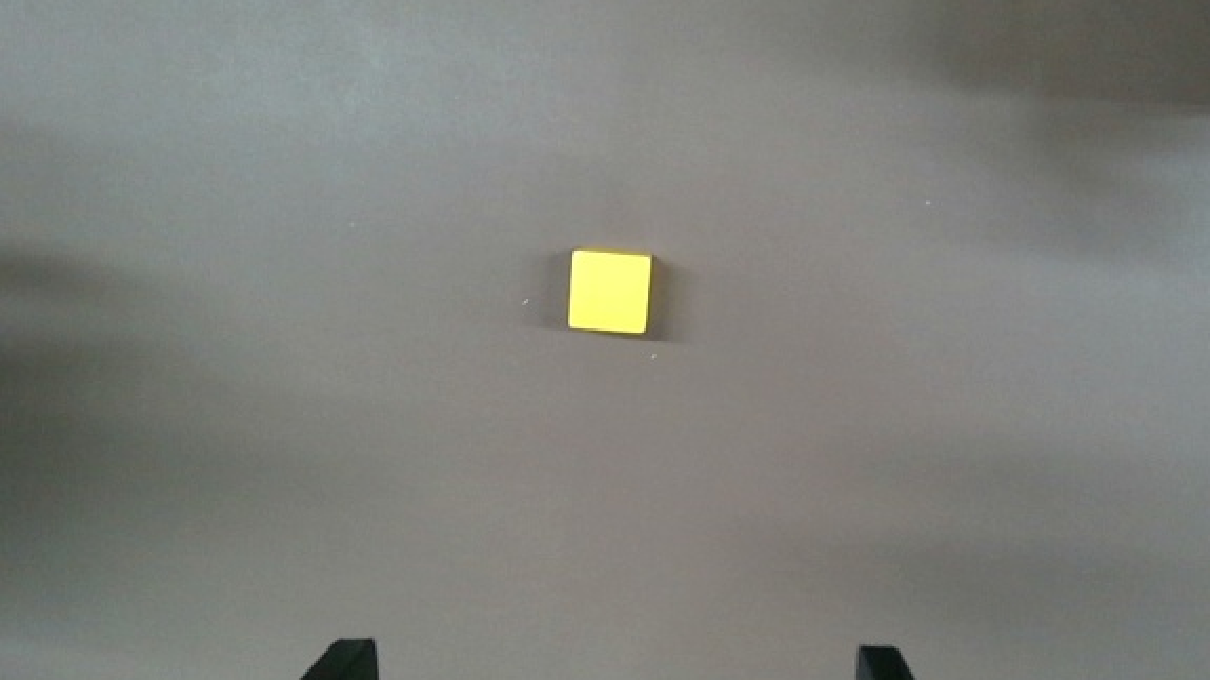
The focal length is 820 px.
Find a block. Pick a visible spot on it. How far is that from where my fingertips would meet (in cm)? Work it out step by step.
Where the fingertips would meet: pixel (625, 666), depth ≈ 16.4 cm
Block: pixel (611, 281), depth ≈ 51.9 cm
Ahead = object depth - fingertip depth = 51.9 - 16.4 = 35.5 cm
Right of the fingertips ≈ -3.2 cm
Down from the fingertips ≈ -11.6 cm
Straight-line distance = √(ahead² + right² + down²) = √(35.5² + (-3.2)² + (-11.6)²) = 37.5 cm
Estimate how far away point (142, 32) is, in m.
0.539
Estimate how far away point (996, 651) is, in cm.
60.8
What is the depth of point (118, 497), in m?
0.601
